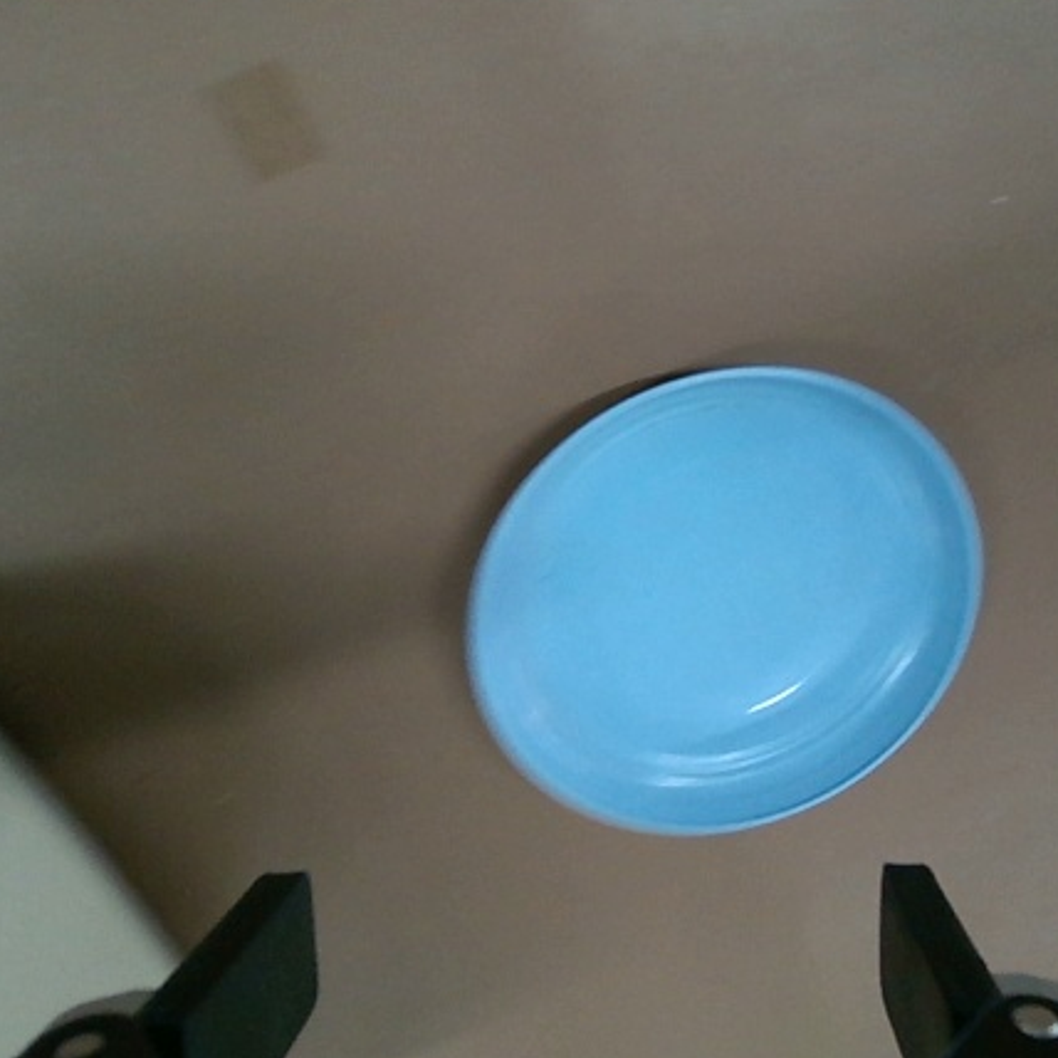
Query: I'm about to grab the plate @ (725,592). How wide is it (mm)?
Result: 199 mm
